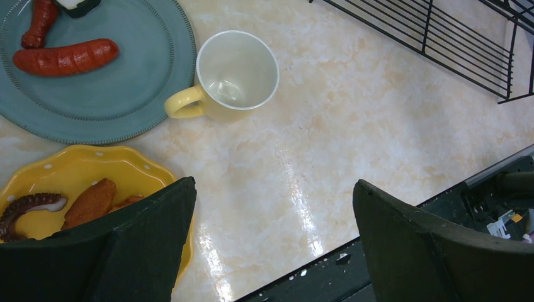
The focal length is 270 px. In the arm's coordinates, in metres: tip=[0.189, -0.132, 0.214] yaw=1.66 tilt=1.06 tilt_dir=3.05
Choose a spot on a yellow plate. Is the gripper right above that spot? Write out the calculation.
Yellow plate: at (63, 174)
Where the gripper would land: (221, 191)
Gap right in the image ≈ -0.168 m
Gap up in the image ≈ 0.016 m
Image right, in the arm's axes = (cos(yaw), sin(yaw)) = (cos(1.66), sin(1.66)) = (-0.089, 0.996)
Image up, in the arm's axes = (-sin(yaw), cos(yaw)) = (-0.996, -0.089)
Move = gap right × image right + gap up × image up = -0.168 × (-0.089, 0.996) + 0.016 × (-0.996, -0.089) = (-0.001, -0.169) m
Target = tip + move = (0.189, -0.132) + (-0.001, -0.169) = (0.188, -0.301) m
Distance to move = √((-0.001)² + (-0.169)²) = 0.169 m
Lined up (within 0.02 m)? 0.169 ≥ 0.02, so no
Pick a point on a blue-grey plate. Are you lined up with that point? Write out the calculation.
Blue-grey plate: at (97, 107)
Where the gripper would land: (221, 191)
Gap right in the image ≈ -0.142 m
Gap up in the image ≈ 0.091 m
Image right, in the arm's axes = (cos(yaw), sin(yaw)) = (cos(1.66), sin(1.66)) = (-0.089, 0.996)
Image up, in the arm's axes = (-sin(yaw), cos(yaw)) = (-0.996, -0.089)
Move = gap right × image right + gap up × image up = -0.142 × (-0.089, 0.996) + 0.091 × (-0.996, -0.089) = (-0.078, -0.150) m
Target = tip + move = (0.189, -0.132) + (-0.078, -0.150) = (0.111, -0.282) m
Distance to move = √((-0.078)² + (-0.150)²) = 0.169 m
Lined up (within 0.02 m)? 0.169 ≥ 0.02, so no
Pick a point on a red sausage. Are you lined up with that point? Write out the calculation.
Red sausage: at (63, 61)
Where the gripper would land: (221, 191)
Gap right in the image ≈ -0.170 m
Gap up in the image ≈ 0.130 m
Image right, in the arm's axes = (cos(yaw), sin(yaw)) = (cos(1.66), sin(1.66)) = (-0.089, 0.996)
Image up, in the arm's axes = (-sin(yaw), cos(yaw)) = (-0.996, -0.089)
Move = gap right × image right + gap up × image up = -0.170 × (-0.089, 0.996) + 0.130 × (-0.996, -0.089) = (-0.114, -0.181) m
Target = tip + move = (0.189, -0.132) + (-0.114, -0.181) = (0.075, -0.313) m
Distance to move = √((-0.114)² + (-0.181)²) = 0.214 m
Lined up (within 0.02 m)? 0.214 ≥ 0.02, so no
